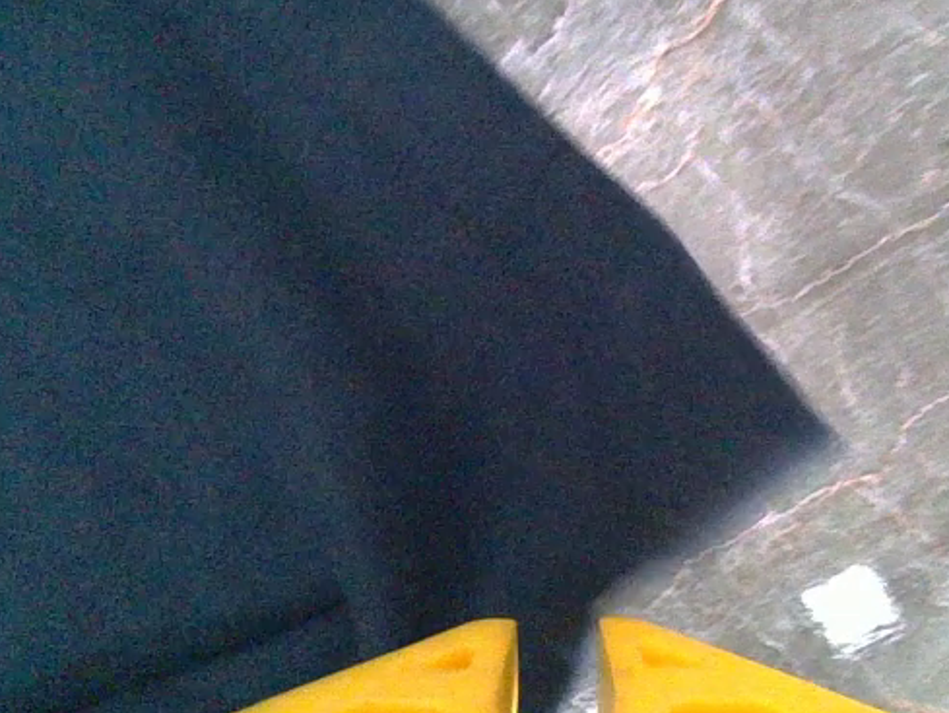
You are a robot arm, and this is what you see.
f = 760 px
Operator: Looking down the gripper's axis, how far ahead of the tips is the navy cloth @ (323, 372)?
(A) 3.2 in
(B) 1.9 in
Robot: B
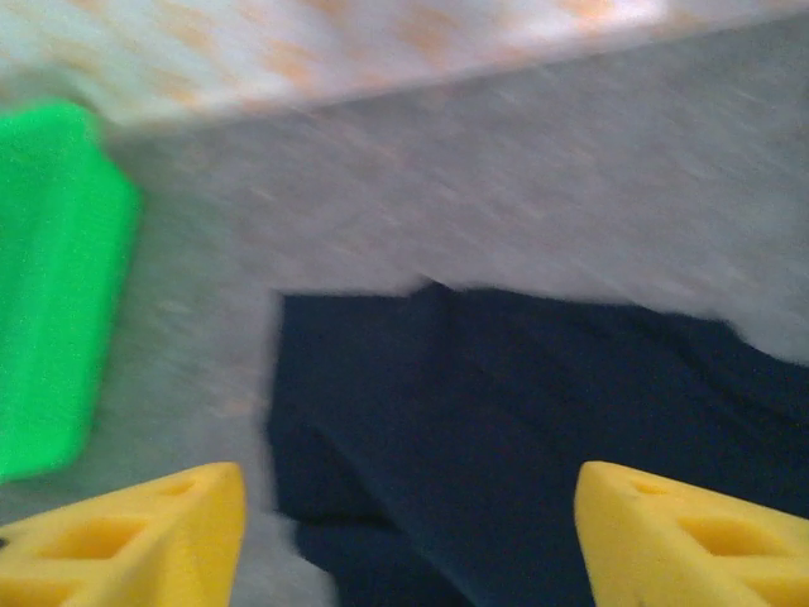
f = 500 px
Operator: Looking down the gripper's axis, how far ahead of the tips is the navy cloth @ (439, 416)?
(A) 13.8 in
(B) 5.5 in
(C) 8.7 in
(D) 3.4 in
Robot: C
